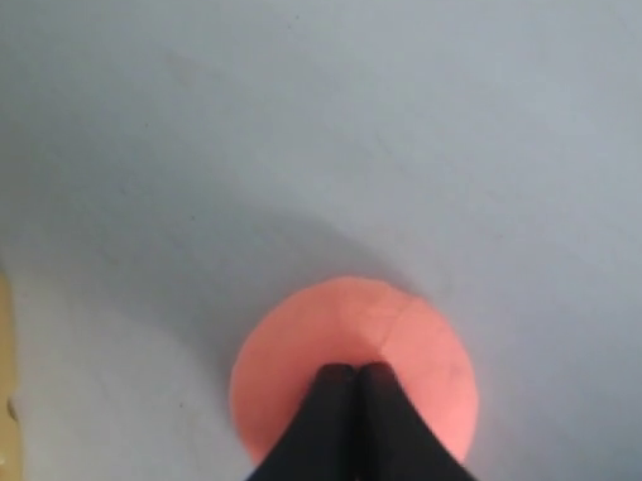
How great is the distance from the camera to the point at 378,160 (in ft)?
0.434

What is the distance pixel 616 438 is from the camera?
0.386 feet

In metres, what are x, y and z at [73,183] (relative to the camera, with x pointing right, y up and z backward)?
(-0.055, 0.013, -0.143)

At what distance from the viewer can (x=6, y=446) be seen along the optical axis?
0.137 m

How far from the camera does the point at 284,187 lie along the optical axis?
5.31 inches

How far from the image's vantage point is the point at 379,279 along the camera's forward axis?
5.06 inches

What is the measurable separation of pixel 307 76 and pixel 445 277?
0.174 ft

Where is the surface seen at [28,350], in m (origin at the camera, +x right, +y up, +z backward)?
(-0.063, -0.024, -0.140)

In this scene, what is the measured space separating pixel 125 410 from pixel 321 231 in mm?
56

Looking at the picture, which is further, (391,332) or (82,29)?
(82,29)

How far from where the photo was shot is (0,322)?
0.465 ft

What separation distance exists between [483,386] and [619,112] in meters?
0.062

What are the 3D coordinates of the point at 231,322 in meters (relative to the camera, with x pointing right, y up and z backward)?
(-0.019, -0.017, -0.133)

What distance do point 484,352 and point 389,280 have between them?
0.024m

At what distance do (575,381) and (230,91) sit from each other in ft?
0.310

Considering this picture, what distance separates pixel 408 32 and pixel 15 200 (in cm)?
9.5

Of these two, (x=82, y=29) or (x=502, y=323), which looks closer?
(x=502, y=323)

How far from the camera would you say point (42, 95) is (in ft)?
0.483

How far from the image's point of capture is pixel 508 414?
121 millimetres

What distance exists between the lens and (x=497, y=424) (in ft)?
0.398
